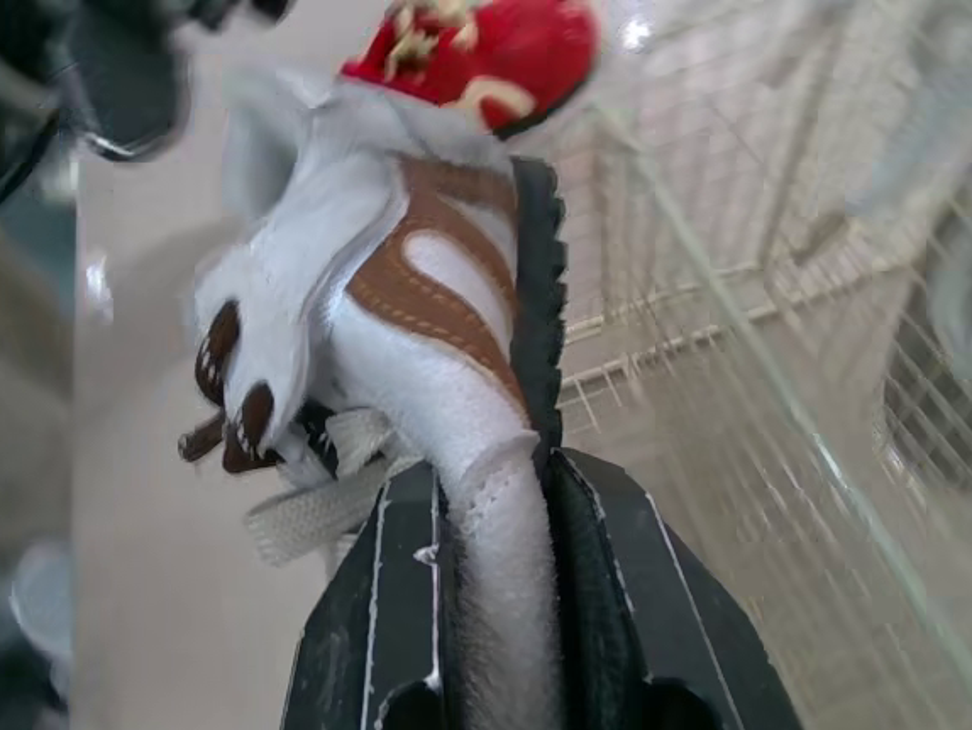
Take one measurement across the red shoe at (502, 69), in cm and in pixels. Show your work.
Physical span ≈ 13.4 cm
Opposite edges: (342, 69), (591, 69)
Apparent span = 591 - 342 = 249 px
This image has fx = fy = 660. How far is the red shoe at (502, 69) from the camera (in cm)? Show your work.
Depth = focal length * physical span / apparent span = 660 * 13.4 / 249 = 35.5 cm
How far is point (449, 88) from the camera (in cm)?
33.8
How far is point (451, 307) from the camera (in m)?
0.095
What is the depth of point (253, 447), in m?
0.108
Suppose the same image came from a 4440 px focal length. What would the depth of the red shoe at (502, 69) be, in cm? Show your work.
Depth = focal length * physical span / apparent span = 4440 * 13.4 / 249 = 238.9 cm
